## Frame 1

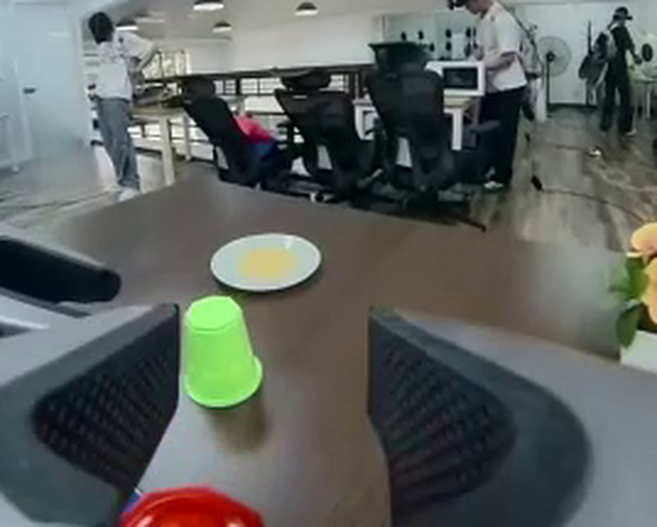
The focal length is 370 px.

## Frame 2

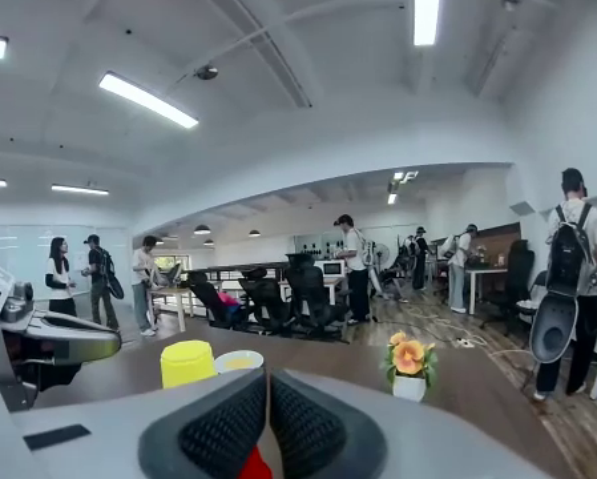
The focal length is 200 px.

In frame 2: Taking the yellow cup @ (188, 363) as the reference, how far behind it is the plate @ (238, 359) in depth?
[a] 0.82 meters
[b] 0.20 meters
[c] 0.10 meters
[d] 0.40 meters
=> d
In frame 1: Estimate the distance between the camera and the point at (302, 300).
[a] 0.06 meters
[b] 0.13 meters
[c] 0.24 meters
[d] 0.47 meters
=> d
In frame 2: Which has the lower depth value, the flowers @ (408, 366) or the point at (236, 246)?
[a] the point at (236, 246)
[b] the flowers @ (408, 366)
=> b
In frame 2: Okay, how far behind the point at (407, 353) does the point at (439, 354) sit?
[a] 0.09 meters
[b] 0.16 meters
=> b
